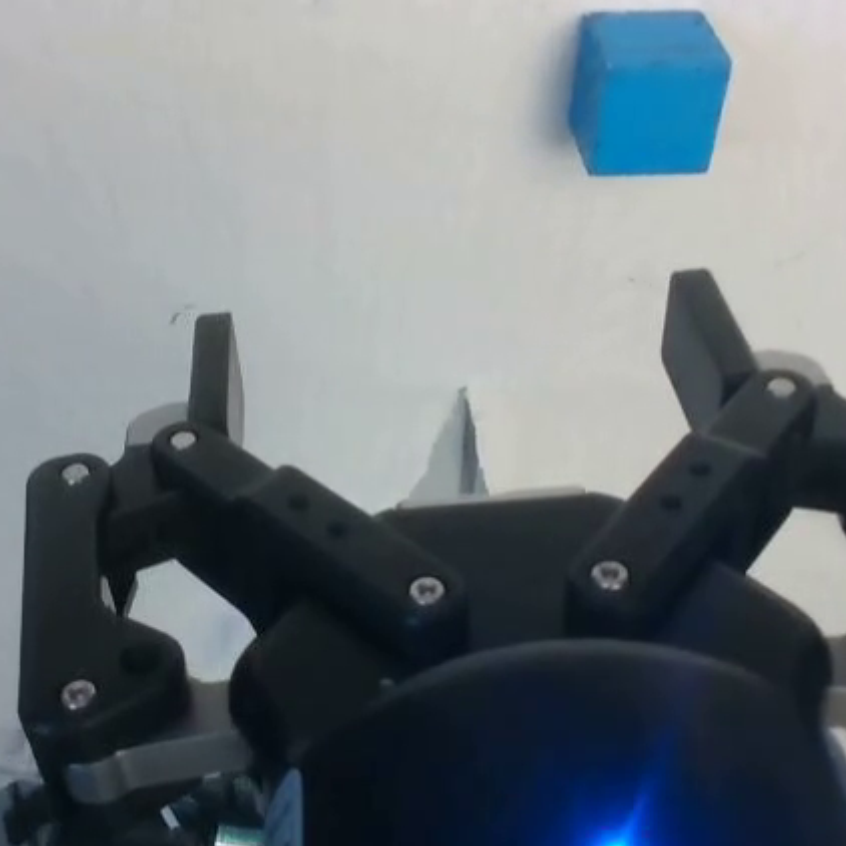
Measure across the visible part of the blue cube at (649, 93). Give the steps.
Physical span ~ 6.8 cm
Edge pixels: (568, 93), (726, 93)
Apparent span = 726 - 568 = 158 px
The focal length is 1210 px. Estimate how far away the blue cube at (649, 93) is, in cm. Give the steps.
Distance from the camera = focal length * physical span / apparent span = 1210 * 6.8 / 158 = 52.1 cm
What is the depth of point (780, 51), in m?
0.524
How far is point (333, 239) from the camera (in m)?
0.585
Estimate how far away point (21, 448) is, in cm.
67.5
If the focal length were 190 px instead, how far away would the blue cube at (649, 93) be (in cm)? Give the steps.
Distance from the camera = focal length * physical span / apparent span = 190 * 6.8 / 158 = 8.2 cm
